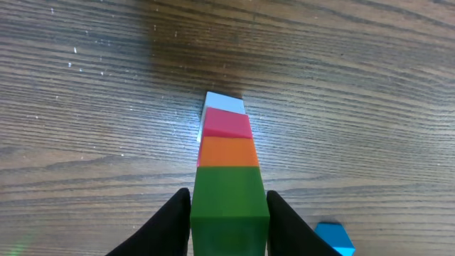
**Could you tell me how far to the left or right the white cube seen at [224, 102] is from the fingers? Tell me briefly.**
About 0.3 cm to the left.

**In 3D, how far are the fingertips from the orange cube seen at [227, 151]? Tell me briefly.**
Estimated at 2.3 cm.

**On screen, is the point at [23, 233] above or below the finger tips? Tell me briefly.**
The point at [23, 233] appears below the finger tips in the image.

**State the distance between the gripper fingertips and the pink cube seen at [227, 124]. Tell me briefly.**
roughly 4.2 cm

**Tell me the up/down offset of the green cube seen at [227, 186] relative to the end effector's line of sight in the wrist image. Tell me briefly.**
Should be 1.3 cm up.

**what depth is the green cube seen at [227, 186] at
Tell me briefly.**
About 8.9 cm from the camera.

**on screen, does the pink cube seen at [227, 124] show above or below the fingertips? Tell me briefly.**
In the shot, the pink cube seen at [227, 124] is above the fingertips.

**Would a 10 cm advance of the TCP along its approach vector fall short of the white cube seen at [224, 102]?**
no

